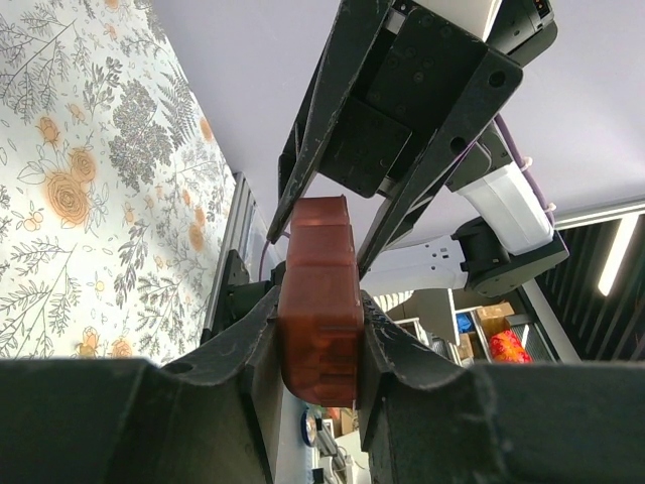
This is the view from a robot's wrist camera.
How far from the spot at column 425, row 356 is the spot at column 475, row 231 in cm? 46.2
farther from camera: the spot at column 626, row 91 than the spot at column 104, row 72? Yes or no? Yes.
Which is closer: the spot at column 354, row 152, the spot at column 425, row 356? spot at column 425, row 356
